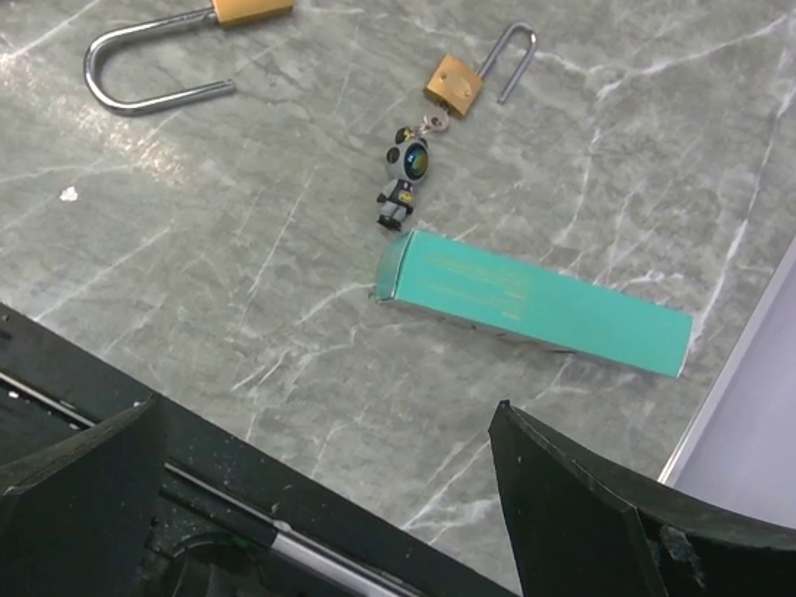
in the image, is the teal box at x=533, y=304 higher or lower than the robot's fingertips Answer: Higher
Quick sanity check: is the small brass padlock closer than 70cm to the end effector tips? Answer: Yes
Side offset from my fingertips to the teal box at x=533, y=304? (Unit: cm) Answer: right by 11.1
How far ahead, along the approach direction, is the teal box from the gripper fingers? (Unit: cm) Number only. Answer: 14.9
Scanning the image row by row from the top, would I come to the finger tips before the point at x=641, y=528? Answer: Yes
